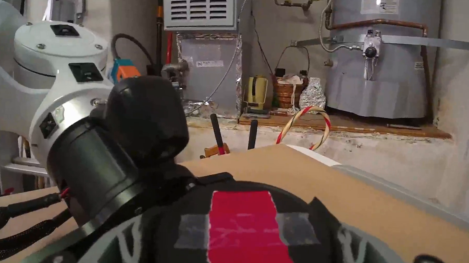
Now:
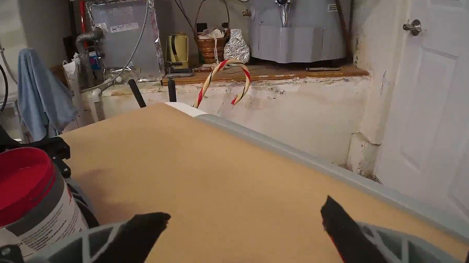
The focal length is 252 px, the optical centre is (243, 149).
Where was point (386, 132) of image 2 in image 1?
[466, 201]
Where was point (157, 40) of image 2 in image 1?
[239, 80]
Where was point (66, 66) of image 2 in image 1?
hidden
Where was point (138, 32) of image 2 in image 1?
[223, 69]
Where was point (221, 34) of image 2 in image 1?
[300, 81]
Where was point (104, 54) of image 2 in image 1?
[186, 86]
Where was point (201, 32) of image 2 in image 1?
[280, 76]
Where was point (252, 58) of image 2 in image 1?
[328, 108]
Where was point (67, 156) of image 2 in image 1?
hidden
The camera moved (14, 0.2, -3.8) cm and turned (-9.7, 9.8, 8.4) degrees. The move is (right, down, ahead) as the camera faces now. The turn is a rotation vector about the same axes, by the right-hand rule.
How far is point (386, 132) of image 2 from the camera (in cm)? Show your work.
Same point in image 1: (466, 201)
Lens distortion: too large to triangulate
Depth by eye ≈ 131.4 cm
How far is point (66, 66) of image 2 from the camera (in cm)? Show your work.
Same point in image 1: hidden, so can't triangulate
Depth by eye ≈ 122.3 cm
